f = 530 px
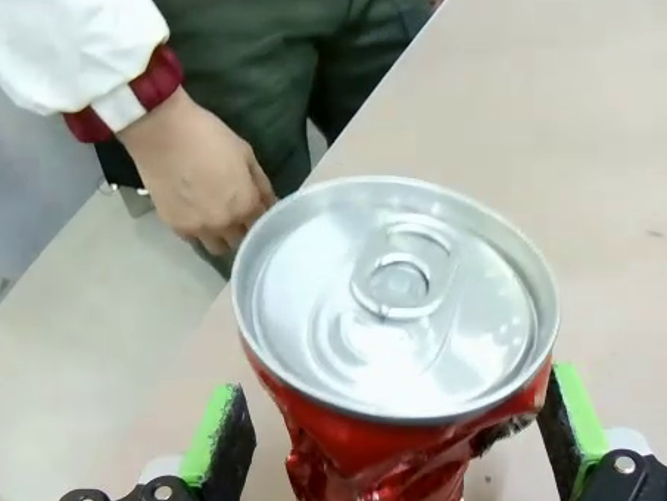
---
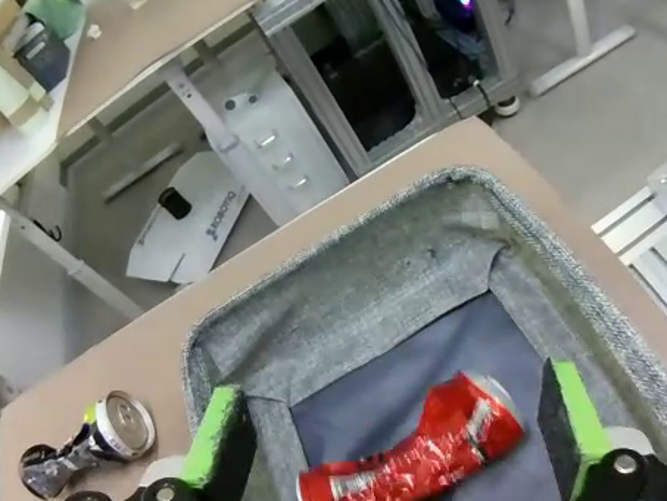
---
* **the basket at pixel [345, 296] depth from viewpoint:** 35.1 centimeters
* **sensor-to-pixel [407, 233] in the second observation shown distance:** 33.8 centimeters
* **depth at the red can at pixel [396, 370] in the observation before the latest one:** 7.3 centimeters
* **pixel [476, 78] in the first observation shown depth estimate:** 30.9 centimeters
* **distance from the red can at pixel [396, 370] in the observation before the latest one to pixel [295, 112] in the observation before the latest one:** 48.2 centimeters
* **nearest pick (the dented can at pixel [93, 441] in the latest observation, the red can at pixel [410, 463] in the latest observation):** The red can
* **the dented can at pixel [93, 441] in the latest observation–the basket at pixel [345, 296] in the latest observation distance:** 21.9 centimeters
